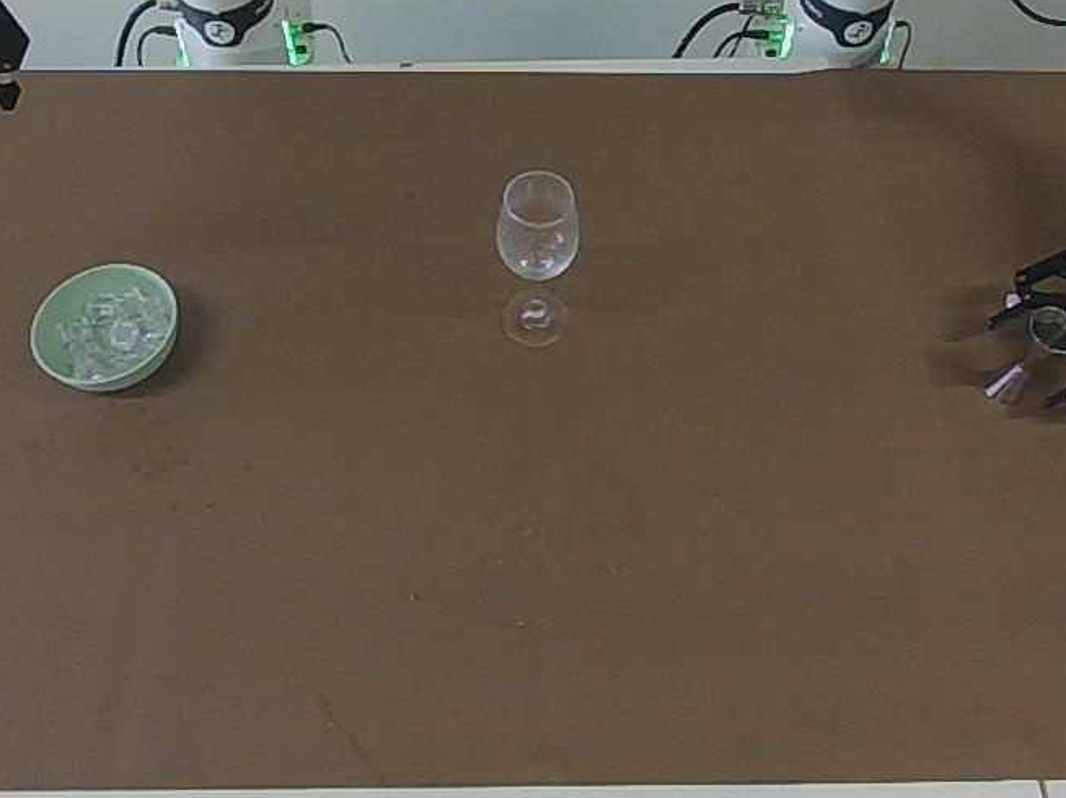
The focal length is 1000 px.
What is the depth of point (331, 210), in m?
1.115
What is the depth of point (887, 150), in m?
1.174
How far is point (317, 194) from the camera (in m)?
1.131
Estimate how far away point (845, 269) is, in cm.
108.0
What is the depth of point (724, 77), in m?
1.251
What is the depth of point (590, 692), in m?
0.827
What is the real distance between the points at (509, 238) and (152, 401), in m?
0.384
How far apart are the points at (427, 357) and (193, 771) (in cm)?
40.9
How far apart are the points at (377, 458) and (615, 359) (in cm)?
25.5
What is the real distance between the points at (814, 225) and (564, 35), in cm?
103.3
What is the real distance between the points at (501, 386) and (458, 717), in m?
0.306
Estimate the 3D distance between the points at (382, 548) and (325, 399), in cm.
16.2
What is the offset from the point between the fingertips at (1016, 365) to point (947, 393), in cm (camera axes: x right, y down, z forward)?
-5.7, 3.0, 2.4
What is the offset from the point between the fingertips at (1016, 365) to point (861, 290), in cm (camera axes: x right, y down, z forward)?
-11.8, -7.0, 9.8
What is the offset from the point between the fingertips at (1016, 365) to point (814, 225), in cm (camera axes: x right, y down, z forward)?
-15.5, -14.1, 14.6
